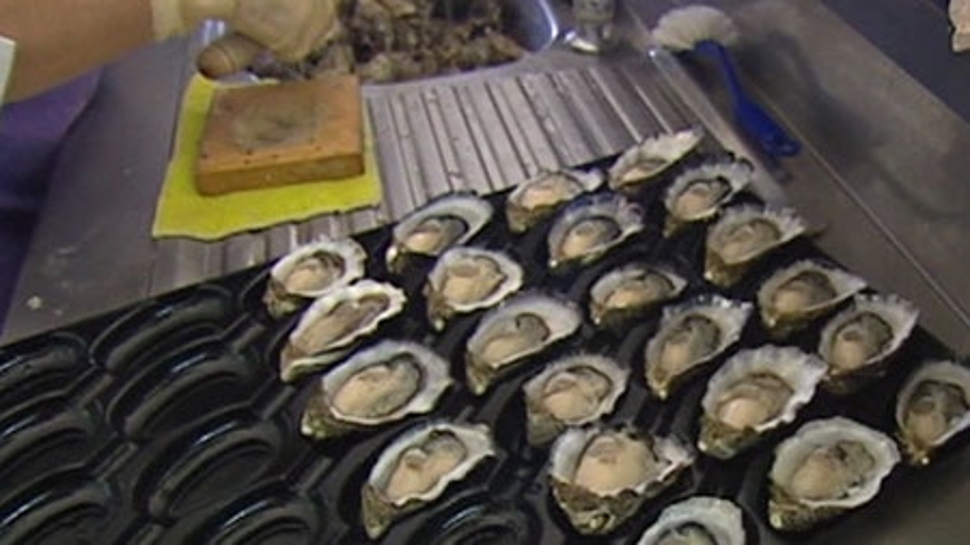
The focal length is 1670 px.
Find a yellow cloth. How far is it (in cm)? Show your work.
Location: (246, 203)
Opposite edges: (167, 179), (380, 199)
Size in the image = sqrt((380 - 167)^2 + (199 - 179)^2) = 214 px
Real size ≈ 16.6 cm
Distance = focal length * real size / size in the image = 1670 * 16.6 / 214 = 129.5 cm
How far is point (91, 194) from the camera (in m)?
1.32
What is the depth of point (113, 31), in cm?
123.9
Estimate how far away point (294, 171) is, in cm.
129.8
